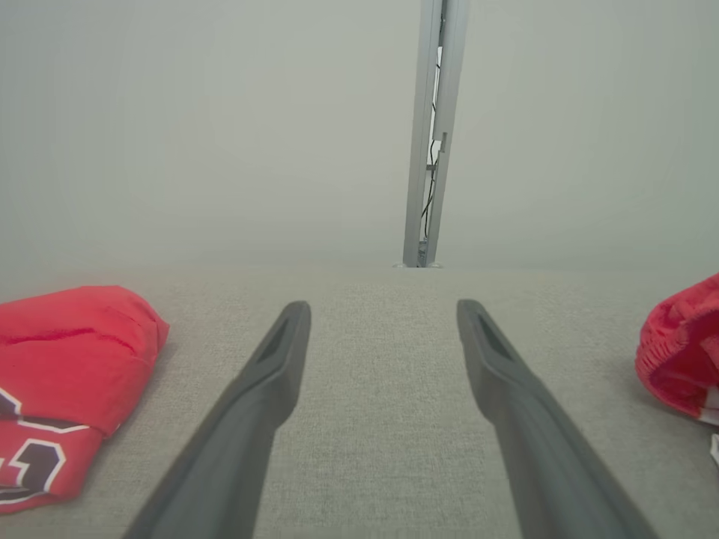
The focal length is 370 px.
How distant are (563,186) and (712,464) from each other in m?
0.563

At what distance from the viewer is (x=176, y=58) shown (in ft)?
1.919

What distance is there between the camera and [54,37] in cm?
56.8

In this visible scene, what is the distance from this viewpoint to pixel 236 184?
0.677 m

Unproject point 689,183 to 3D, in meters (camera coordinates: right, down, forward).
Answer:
(0.635, -0.167, 0.652)

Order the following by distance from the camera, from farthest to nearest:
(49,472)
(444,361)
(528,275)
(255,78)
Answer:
(255,78) > (528,275) > (444,361) > (49,472)

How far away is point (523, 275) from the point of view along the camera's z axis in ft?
1.453

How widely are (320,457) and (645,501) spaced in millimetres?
182

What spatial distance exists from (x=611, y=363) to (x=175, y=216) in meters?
0.704

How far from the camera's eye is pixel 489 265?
0.748 meters

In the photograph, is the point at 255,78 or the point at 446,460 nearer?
the point at 446,460

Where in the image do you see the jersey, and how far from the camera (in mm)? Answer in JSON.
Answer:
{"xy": [22, 374], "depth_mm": 222}

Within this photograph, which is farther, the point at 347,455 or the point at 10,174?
the point at 10,174

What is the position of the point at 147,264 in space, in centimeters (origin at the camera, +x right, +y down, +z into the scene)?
(-41.1, -0.9, 74.9)

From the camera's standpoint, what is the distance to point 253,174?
0.669 meters

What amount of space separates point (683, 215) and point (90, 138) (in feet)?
3.621

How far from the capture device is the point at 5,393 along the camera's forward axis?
0.212 meters

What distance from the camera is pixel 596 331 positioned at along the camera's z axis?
327 mm
